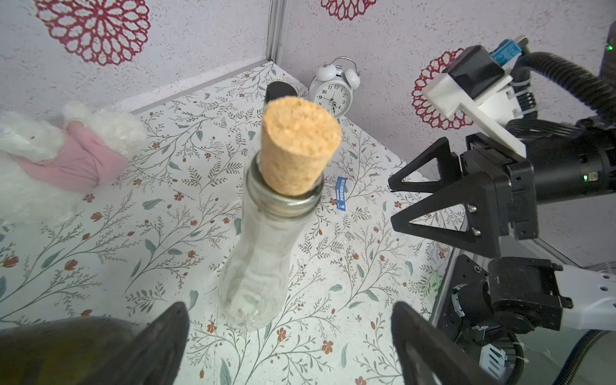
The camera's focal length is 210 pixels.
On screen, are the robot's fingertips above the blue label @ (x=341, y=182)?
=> Nope.
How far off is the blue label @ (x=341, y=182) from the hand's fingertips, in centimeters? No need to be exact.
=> 41cm.
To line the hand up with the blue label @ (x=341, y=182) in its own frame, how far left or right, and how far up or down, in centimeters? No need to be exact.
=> 11cm to the right, 12cm down.
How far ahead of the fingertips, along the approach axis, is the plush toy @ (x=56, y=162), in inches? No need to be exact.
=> 8in.
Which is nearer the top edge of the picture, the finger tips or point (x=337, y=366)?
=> The finger tips.
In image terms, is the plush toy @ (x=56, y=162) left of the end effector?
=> Yep.
